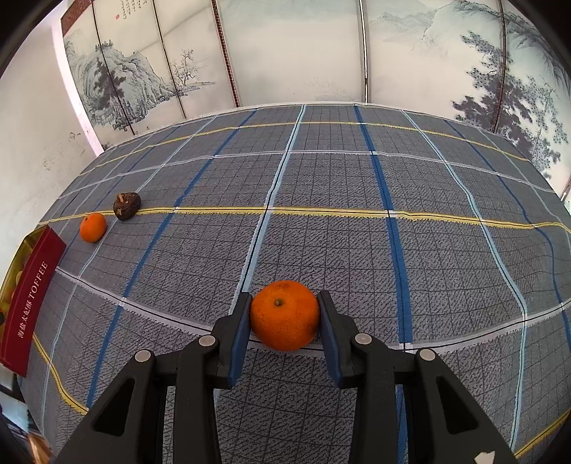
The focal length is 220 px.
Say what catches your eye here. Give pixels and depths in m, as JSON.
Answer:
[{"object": "orange", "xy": [284, 314], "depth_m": 0.098}, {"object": "dark brown fruit", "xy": [127, 205], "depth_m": 0.208}, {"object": "checked tablecloth", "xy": [357, 232], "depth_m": 0.157}]

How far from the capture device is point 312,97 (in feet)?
2.185

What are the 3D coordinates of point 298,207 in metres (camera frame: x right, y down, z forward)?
(0.012, -0.029, 0.183)

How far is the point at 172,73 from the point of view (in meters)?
0.786

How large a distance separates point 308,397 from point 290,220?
128 mm

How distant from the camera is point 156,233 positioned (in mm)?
189

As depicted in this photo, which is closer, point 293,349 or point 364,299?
point 293,349

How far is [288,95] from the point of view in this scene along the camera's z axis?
0.678 m

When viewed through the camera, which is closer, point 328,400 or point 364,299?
point 328,400

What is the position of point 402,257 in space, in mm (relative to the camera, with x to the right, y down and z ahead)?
(83, 11, 137)

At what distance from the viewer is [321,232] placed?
0.533 ft

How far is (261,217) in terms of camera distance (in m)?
0.181

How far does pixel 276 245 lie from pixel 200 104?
105.9 centimetres

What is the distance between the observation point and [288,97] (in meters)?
0.685

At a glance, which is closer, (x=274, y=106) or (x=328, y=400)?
(x=328, y=400)

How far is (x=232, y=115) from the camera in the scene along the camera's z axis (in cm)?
41.4

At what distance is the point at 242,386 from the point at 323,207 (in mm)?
145

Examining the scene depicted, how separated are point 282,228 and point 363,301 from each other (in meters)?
0.082
